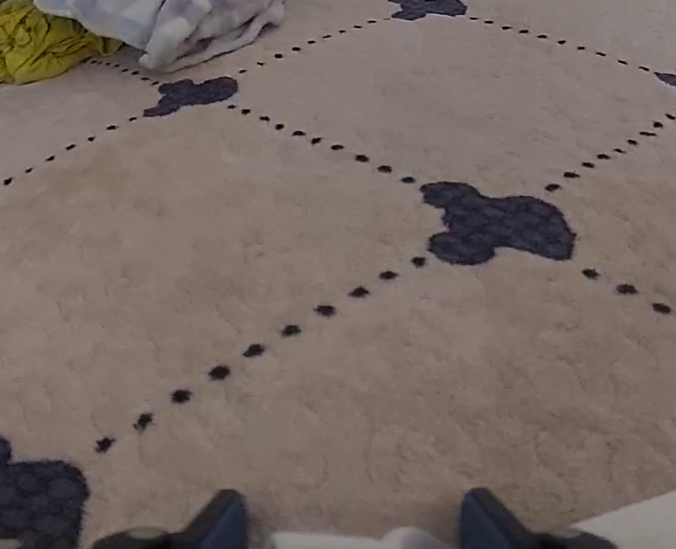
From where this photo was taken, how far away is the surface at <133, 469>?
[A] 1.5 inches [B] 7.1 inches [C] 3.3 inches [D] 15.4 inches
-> B
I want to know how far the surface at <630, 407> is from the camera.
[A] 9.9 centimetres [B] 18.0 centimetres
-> B
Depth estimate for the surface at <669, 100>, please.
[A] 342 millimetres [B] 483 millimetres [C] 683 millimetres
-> A
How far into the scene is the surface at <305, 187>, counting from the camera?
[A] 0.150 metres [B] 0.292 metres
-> B
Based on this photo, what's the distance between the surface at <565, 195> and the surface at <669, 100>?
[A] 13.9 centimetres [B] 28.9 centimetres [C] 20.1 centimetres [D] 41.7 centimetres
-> A
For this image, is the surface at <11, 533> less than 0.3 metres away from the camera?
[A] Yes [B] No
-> A
